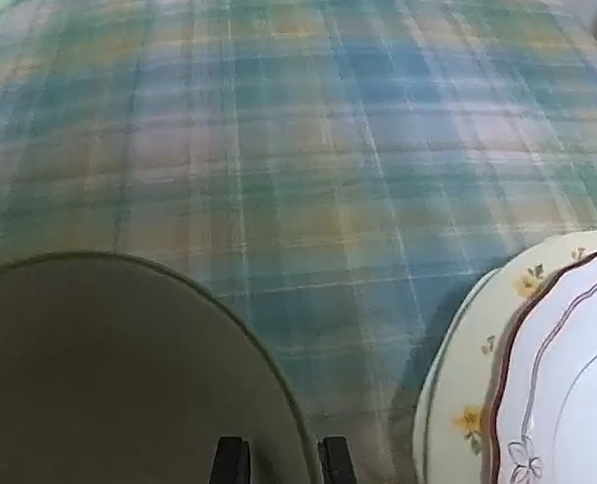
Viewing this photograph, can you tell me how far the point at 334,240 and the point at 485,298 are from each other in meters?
0.086

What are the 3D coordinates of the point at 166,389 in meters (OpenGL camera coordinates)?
(-0.032, -0.036, -0.129)

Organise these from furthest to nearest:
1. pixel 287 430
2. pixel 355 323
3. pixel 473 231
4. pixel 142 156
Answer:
pixel 142 156
pixel 473 231
pixel 355 323
pixel 287 430

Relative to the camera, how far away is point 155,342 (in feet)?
0.419

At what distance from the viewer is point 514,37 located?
38.4 cm

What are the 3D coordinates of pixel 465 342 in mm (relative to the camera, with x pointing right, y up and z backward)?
(59, -35, -187)

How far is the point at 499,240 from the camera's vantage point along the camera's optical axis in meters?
0.266

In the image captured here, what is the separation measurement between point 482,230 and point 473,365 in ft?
0.350

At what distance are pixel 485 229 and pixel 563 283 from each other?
0.079 m

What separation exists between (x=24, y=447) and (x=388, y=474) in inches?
5.27

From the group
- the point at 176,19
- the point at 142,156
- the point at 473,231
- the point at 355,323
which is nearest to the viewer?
the point at 355,323

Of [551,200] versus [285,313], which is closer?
[285,313]

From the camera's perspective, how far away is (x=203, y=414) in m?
0.124

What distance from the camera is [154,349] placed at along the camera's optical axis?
0.421 ft

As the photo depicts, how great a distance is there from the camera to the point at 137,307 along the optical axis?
0.129m

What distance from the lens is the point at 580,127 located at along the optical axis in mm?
325

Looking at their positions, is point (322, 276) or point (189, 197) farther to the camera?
point (189, 197)

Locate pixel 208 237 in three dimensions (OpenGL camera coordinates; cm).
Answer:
(-4.3, 0.2, -26.2)

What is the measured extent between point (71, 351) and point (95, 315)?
1.4 centimetres

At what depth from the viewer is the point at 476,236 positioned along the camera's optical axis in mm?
267

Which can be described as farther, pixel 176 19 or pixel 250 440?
pixel 176 19

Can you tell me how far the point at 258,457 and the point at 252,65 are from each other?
28.7cm

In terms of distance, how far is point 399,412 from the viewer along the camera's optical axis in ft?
0.697
